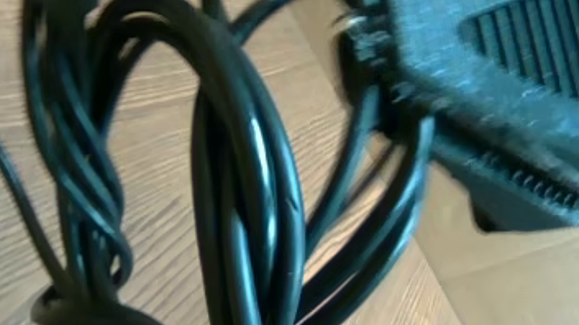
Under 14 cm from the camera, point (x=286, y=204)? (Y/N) Y
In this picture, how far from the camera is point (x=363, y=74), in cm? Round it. 10 cm
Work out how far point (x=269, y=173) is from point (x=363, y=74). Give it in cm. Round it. 3 cm
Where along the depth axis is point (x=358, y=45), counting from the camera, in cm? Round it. 10 cm
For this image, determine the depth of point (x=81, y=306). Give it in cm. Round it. 13 cm
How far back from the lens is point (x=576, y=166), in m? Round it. 0.11 m
